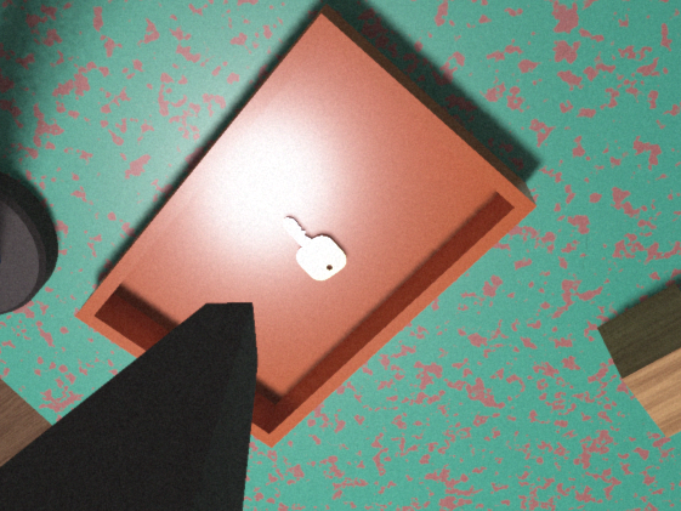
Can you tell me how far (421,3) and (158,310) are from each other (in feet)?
0.766

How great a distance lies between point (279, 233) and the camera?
0.407 meters

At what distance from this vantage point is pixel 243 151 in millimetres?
386

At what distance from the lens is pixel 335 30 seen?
327mm

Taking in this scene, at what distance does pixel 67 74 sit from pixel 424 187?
0.198m

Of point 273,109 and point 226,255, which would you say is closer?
point 273,109

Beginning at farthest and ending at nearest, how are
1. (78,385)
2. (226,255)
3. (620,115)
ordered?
1. (78,385)
2. (226,255)
3. (620,115)

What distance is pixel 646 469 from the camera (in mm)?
476

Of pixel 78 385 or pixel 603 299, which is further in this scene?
pixel 78 385

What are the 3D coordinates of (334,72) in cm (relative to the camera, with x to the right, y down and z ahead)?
(-0.3, -9.3, 36.4)

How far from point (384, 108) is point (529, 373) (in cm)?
19.3

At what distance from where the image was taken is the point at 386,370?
45.1 centimetres

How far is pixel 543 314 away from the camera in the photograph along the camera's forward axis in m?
0.426

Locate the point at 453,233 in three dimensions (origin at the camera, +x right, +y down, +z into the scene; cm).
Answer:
(6.3, -1.2, 40.1)

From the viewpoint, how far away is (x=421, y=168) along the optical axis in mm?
385

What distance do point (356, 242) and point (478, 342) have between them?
102 mm

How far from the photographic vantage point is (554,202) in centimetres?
39.3
